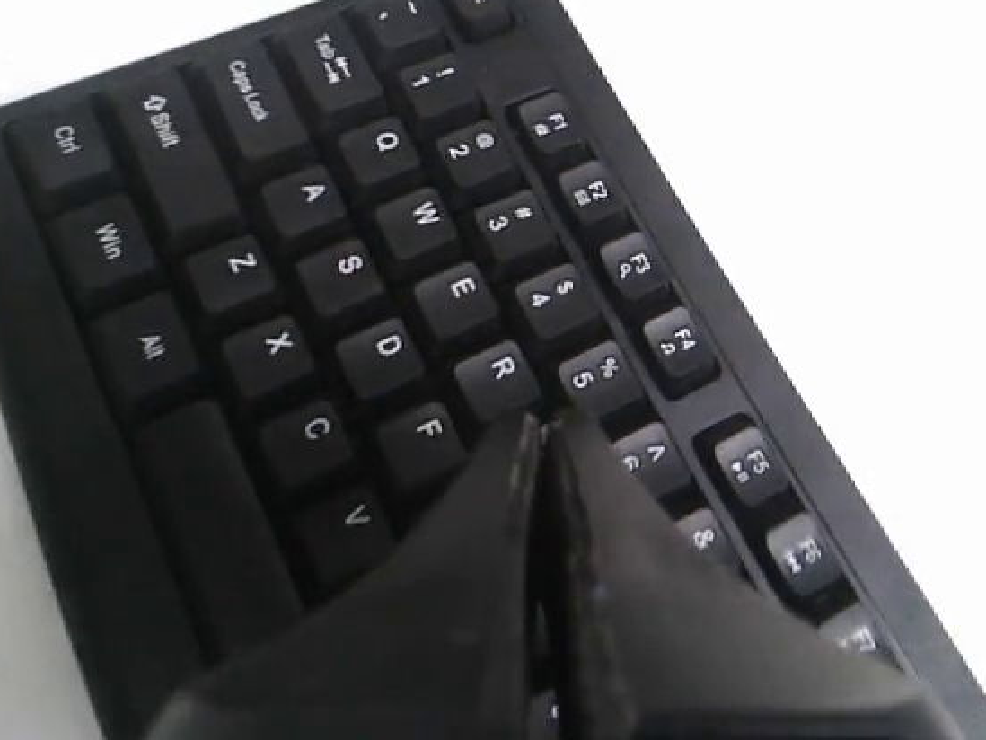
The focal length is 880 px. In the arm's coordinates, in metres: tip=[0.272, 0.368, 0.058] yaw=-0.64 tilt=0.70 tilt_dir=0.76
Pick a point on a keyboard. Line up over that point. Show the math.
Keyboard: pixel (275, 254)
Spot straight below the gripper: (494, 535)
Offset right in the picture ≈ -0.046 m
Offset up in the picture ≈ 0.055 m
Picture right, in the arm's axes = (cos(yaw), sin(yaw)) = (cos(-0.64), sin(-0.64)) = (0.802, -0.597)
Picture up, in the arm's axes = (-sin(yaw), cos(yaw)) = (0.597, 0.802)
Move = offset right * picture right + offset up * picture up = -0.046 * (0.802, -0.597) + 0.055 * (0.597, 0.802) = (-0.004, 0.072) m
Goal = tip + move = (0.272, 0.368) + (-0.004, 0.072) = (0.268, 0.440) m
Length of the move = sqrt((-0.004)^2 + 0.072^2) = 0.072 m
Already lined up (within 0.02 m)? 0.072 >= 0.02, so no
